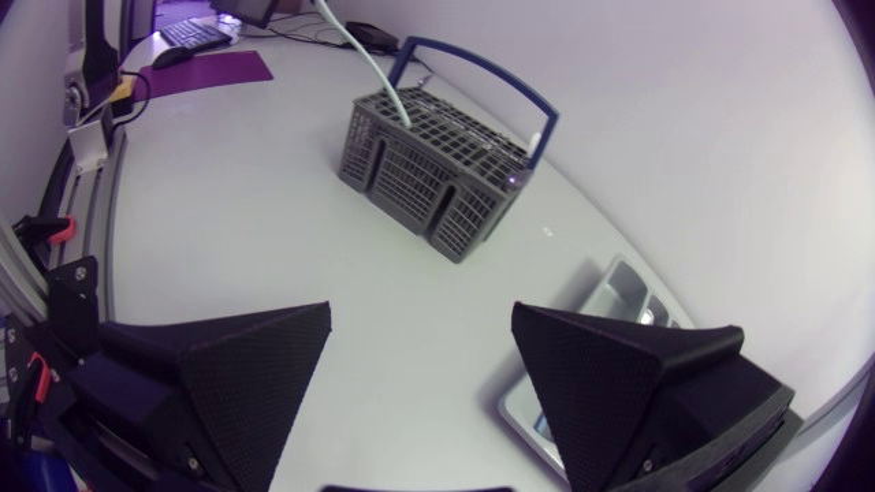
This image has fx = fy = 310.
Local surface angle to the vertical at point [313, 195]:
90°
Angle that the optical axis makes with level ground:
43°
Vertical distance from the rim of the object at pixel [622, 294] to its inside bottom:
5.4 centimetres
